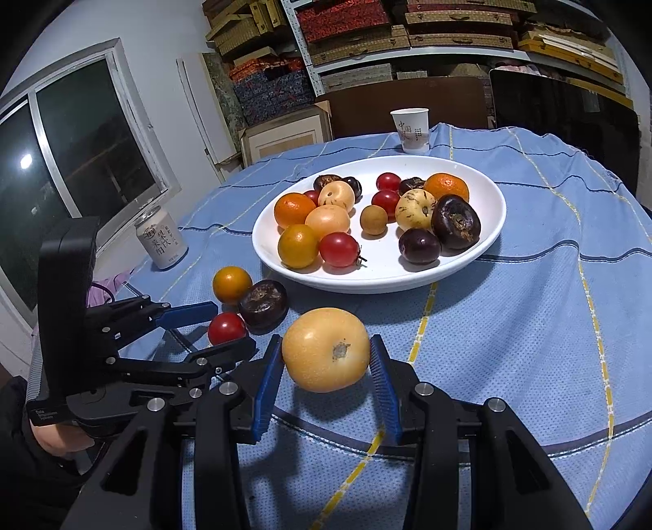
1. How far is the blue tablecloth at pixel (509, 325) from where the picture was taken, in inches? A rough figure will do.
5 inches
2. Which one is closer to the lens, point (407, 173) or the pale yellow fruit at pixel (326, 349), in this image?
The pale yellow fruit at pixel (326, 349)
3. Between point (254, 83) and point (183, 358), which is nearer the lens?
Point (183, 358)
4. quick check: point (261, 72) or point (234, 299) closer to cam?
Point (234, 299)
